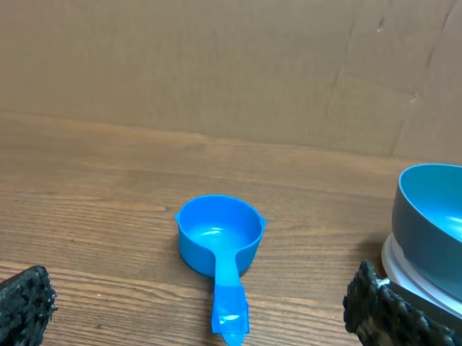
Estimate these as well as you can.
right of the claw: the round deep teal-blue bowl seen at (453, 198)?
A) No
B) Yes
B) Yes
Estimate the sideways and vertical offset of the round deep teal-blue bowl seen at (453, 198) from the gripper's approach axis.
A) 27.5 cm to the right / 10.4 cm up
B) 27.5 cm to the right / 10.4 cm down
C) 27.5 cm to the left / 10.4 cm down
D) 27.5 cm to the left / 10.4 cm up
B) 27.5 cm to the right / 10.4 cm down
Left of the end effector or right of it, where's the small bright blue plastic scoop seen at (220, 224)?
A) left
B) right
B) right
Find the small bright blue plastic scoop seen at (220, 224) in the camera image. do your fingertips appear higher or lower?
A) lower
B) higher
A) lower
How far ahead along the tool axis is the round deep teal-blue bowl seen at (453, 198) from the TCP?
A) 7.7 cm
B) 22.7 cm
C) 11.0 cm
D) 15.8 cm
B) 22.7 cm
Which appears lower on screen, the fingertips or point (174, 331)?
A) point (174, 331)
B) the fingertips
A) point (174, 331)
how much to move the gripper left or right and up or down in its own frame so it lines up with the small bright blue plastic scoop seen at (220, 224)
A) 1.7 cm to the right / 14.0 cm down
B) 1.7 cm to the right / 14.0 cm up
A) 1.7 cm to the right / 14.0 cm down
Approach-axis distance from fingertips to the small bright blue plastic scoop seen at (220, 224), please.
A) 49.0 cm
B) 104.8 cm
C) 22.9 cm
C) 22.9 cm
